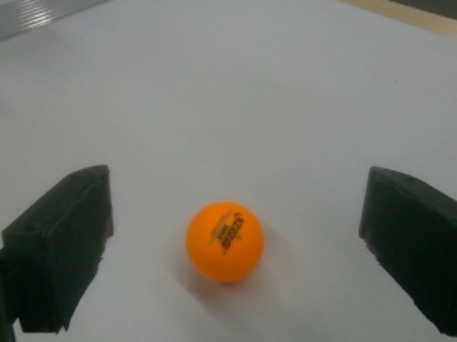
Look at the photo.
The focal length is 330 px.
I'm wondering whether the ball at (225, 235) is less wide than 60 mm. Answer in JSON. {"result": true}
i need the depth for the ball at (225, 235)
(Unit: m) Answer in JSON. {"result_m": 0.153}
